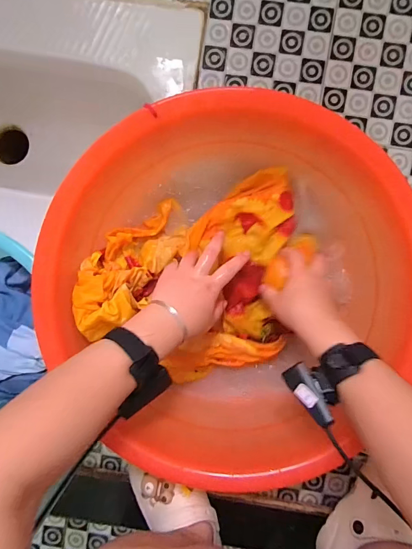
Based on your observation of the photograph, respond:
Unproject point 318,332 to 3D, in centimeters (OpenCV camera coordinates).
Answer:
(12.5, 6.4, 37.8)

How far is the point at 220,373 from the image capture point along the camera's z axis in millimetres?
523

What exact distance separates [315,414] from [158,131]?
1.183ft

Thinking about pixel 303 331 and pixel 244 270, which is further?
pixel 244 270

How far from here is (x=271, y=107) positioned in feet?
1.284

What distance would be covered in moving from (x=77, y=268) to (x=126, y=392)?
193mm

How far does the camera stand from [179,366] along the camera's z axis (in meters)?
0.512

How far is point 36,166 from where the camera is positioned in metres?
0.713

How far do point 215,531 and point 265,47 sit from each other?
2.316 ft

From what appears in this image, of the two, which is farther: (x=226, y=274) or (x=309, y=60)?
(x=309, y=60)

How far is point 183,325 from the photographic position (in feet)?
1.271

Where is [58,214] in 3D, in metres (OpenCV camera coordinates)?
(-0.171, -0.070, 0.398)

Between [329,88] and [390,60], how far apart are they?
0.303 ft

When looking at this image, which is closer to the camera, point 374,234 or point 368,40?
point 374,234

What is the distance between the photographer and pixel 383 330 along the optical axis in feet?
1.467

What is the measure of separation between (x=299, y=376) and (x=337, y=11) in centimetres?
51.2

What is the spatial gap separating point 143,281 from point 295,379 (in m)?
0.241

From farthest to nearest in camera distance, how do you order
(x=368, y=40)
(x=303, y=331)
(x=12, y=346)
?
(x=368, y=40) > (x=12, y=346) > (x=303, y=331)

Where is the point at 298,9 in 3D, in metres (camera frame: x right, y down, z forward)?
(0.134, -0.385, 0.496)

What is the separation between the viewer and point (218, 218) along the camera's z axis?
47.9 centimetres

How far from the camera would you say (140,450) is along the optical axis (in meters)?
0.416

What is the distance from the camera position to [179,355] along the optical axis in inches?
20.34

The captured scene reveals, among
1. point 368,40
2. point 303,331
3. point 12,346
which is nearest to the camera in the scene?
point 303,331
